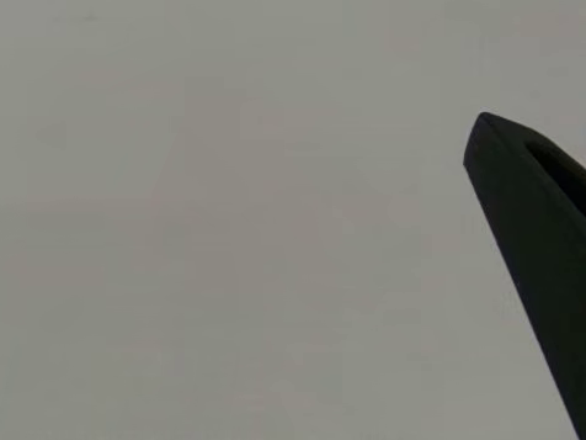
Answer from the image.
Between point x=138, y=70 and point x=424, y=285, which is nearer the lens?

point x=424, y=285

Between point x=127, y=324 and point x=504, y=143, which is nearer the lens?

point x=504, y=143

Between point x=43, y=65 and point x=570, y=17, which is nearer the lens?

point x=43, y=65

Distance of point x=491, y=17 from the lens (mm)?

345

